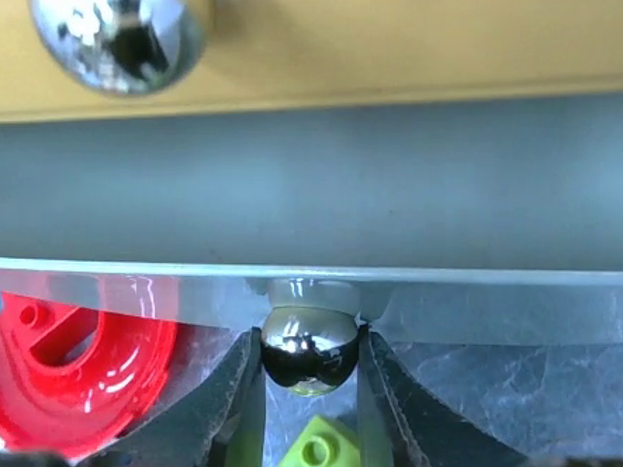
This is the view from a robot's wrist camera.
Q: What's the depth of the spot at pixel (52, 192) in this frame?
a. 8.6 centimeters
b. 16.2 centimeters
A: b.
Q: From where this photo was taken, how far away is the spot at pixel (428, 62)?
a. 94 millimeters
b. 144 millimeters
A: a.
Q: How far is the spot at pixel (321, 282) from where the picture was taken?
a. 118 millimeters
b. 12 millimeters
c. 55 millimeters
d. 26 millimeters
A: a.
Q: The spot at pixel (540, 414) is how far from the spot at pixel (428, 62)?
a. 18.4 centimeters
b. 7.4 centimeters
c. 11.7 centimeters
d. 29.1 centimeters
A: c.
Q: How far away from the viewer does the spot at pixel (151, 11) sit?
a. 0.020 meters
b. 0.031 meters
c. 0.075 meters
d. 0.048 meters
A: c.
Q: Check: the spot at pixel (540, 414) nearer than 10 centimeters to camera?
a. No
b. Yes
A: a.
